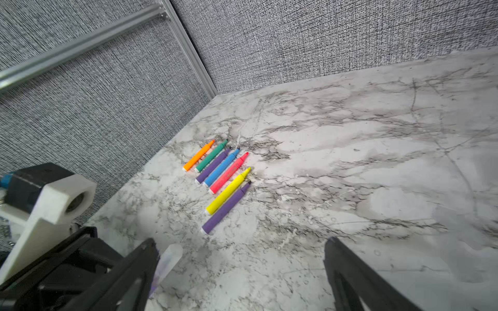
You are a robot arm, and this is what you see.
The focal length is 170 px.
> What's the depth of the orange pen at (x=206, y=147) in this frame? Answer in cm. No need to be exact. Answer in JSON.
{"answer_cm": 51}
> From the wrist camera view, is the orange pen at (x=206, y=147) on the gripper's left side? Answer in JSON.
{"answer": true}
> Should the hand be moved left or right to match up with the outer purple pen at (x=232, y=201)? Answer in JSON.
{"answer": "left"}
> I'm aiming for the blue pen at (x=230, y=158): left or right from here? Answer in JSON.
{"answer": "left"}
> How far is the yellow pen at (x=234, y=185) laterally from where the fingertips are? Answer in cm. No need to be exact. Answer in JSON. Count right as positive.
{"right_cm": -2}
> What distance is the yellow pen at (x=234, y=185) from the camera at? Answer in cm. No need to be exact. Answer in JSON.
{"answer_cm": 35}
